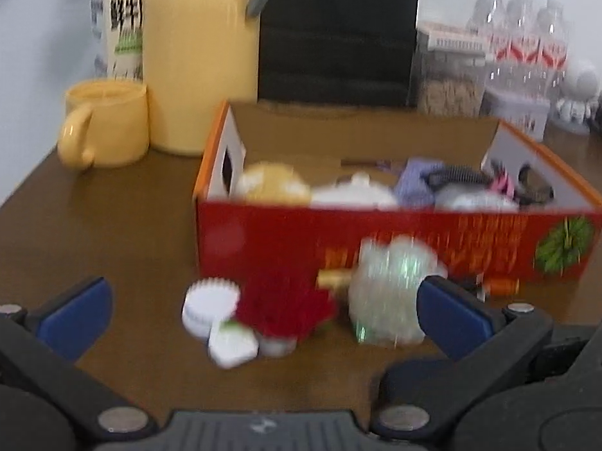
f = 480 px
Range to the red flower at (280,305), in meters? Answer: 0.269 m
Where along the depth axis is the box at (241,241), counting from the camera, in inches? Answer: 12.6 in
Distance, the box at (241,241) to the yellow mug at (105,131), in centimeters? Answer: 25.0 cm
